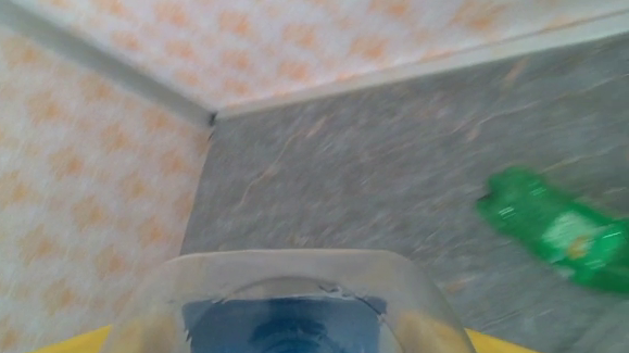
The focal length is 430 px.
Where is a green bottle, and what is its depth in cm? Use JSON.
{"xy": [575, 237], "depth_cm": 31.2}
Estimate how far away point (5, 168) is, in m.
0.648
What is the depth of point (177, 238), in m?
0.853
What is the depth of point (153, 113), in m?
0.828
